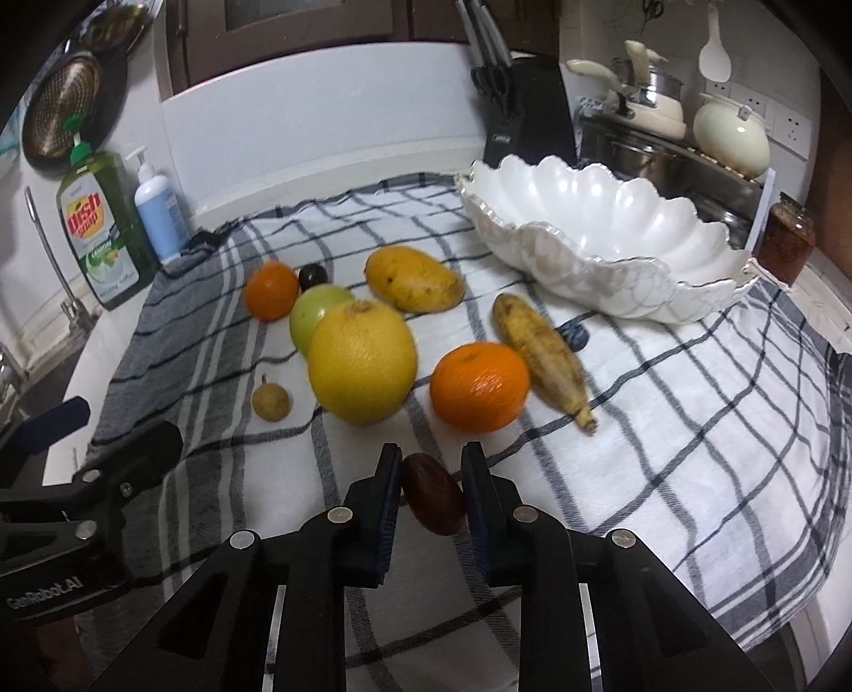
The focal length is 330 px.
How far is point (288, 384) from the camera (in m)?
0.191
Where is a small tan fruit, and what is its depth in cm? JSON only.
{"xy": [270, 402], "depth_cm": 16.5}
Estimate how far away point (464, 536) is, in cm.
13.0
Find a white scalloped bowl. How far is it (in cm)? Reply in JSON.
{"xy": [613, 235], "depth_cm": 31.3}
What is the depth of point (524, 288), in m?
0.245
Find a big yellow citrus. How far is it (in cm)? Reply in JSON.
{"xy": [362, 362], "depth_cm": 13.5}
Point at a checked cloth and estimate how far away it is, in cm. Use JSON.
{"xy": [693, 405], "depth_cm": 16.4}
